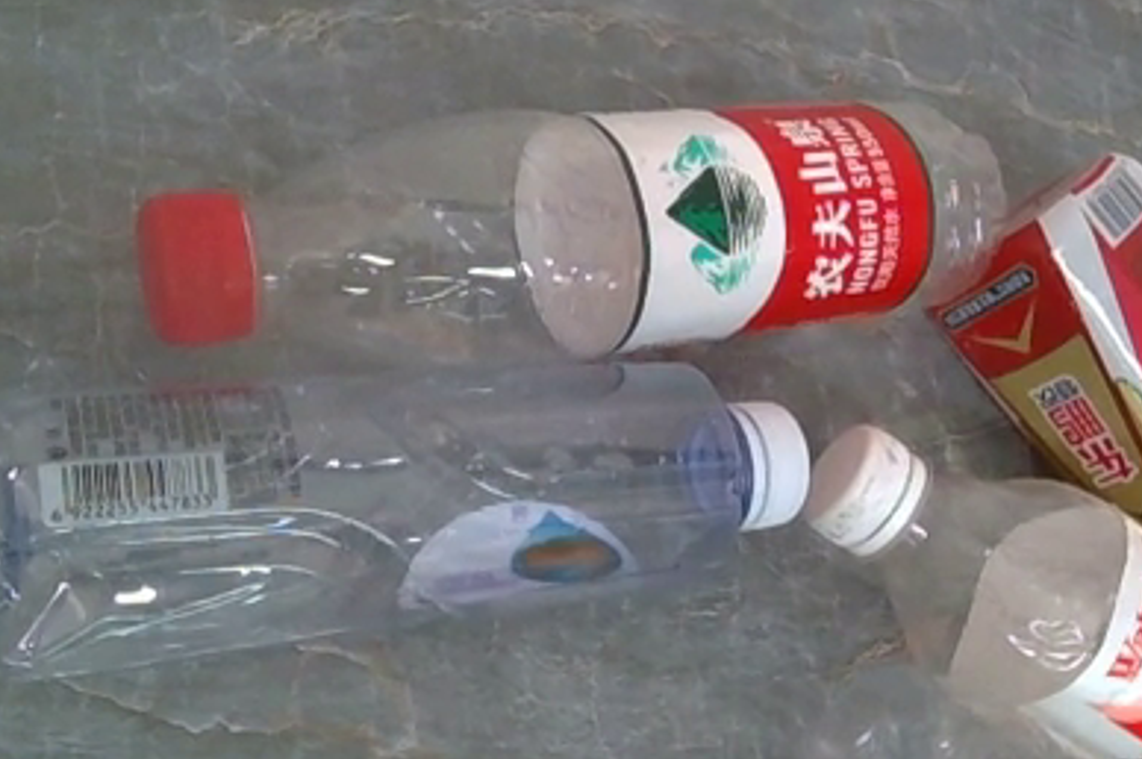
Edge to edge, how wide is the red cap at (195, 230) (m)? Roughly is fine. 0.02 m
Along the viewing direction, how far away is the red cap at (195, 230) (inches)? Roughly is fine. 9 in
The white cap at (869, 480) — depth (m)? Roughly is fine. 0.29 m
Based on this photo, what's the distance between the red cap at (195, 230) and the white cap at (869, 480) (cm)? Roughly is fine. 17 cm
